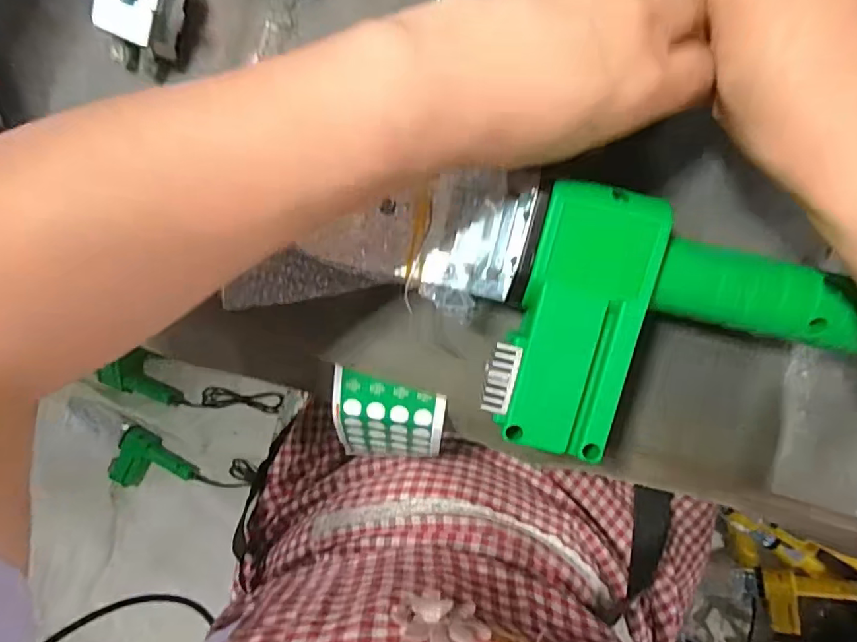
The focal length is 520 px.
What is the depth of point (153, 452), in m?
1.032
